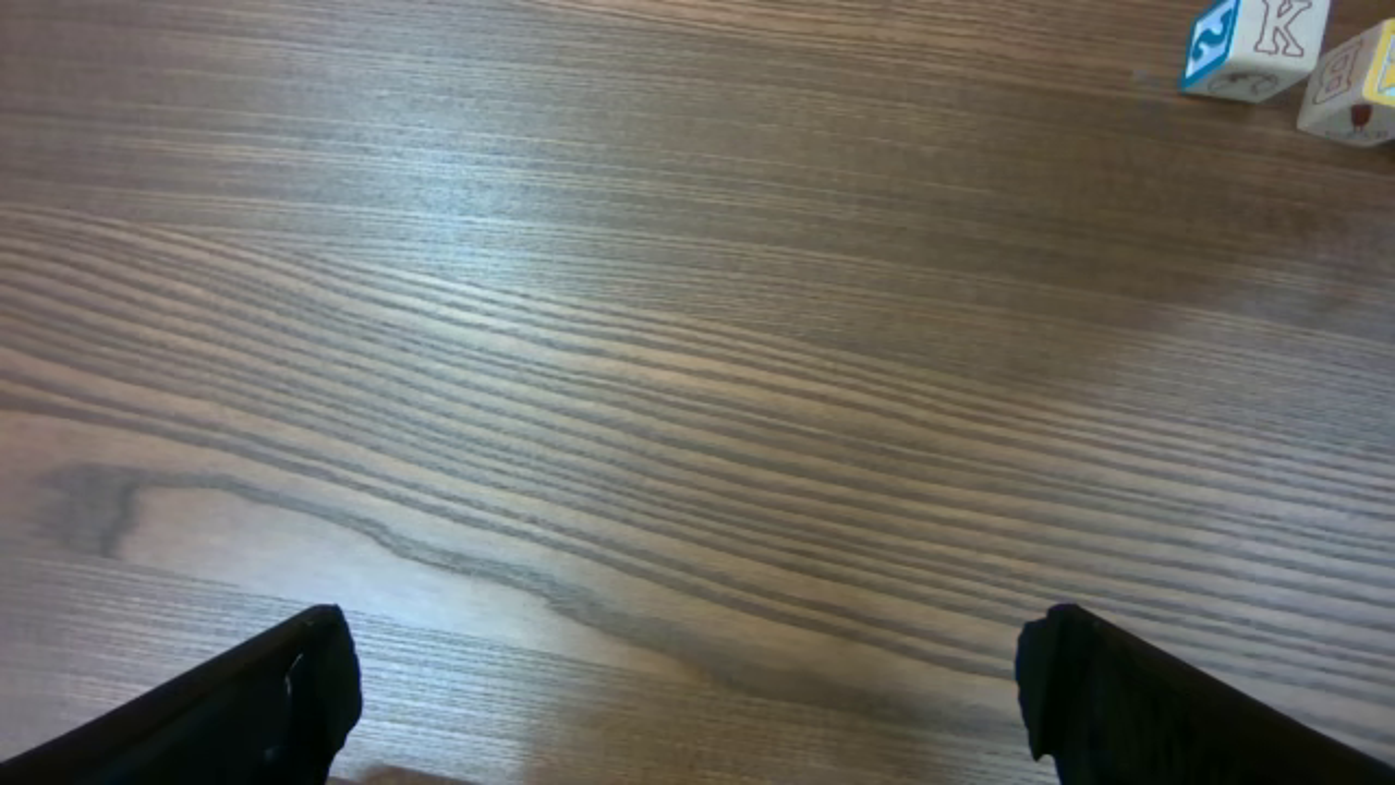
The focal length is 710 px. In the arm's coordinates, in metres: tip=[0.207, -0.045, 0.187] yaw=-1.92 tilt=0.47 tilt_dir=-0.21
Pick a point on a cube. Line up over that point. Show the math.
Cube: pixel (1256, 35)
Where the gripper would land: (729, 480)
Offset right in the picture ~ 0.188 m
Offset up in the picture ~ 0.165 m
Picture right, in the arm's axes = (cos(yaw), sin(yaw)) = (cos(-1.92), sin(-1.92)) = (-0.342, -0.940)
Picture up, in the arm's axes = (-sin(yaw), cos(yaw)) = (0.940, -0.342)
Move = offset right * picture right + offset up * picture up = 0.188 * (-0.342, -0.940) + 0.165 * (0.940, -0.342) = (0.091, -0.233) m
New position = tip + move = (0.207, -0.045) + (0.091, -0.233) = (0.298, -0.278) m
Distance to move = sqrt(0.091**2 + (-0.233)**2) = 0.250 m
Already lined up (within 0.02 m)? 0.250 >= 0.02, so no
